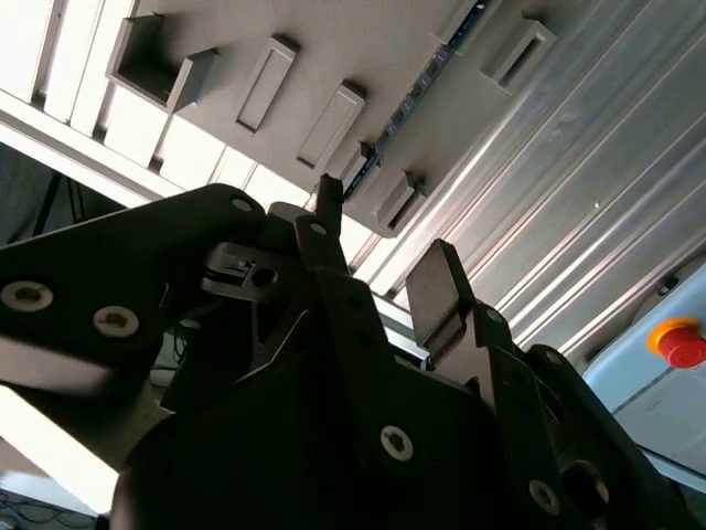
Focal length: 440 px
<question>What's the front-to-back distance from the ram located at x=414, y=99 to the surface at x=199, y=184, relative to the camera?
Options: 48 mm | 86 mm</question>
<answer>48 mm</answer>
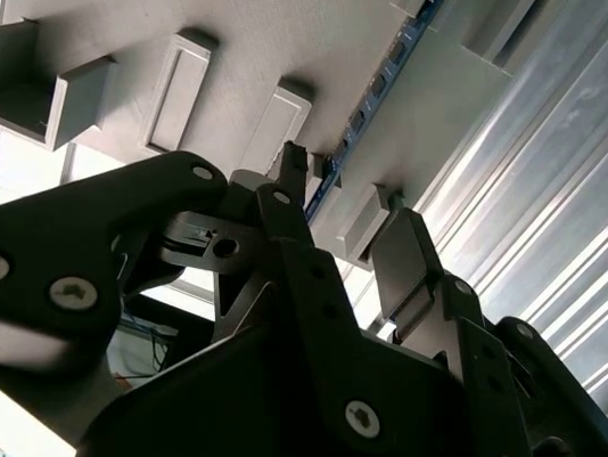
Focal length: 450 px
<question>What's the front-to-back distance from the surface at x=68, y=213 to the ram located at x=378, y=79, relative to the camera?
Options: 113 mm | 191 mm</question>
<answer>113 mm</answer>
